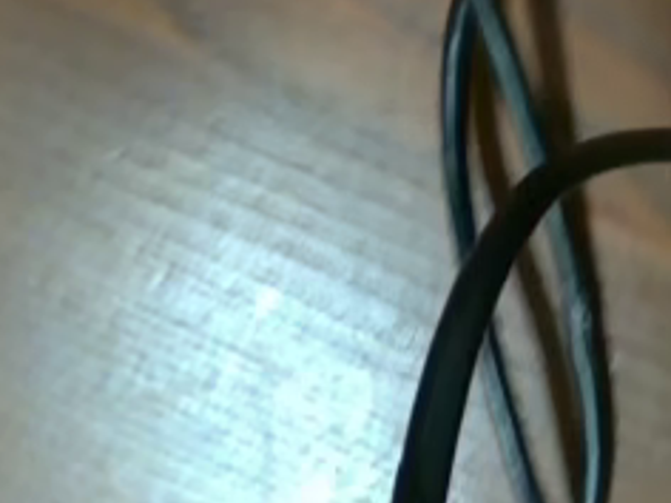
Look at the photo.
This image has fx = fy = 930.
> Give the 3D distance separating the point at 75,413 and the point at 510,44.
About 11.6 cm
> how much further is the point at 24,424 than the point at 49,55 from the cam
About 2.8 cm
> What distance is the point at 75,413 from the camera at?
About 19.4 cm
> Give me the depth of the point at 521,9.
About 14.5 cm
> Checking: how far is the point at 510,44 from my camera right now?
About 14.6 cm
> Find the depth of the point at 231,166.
About 16.7 cm
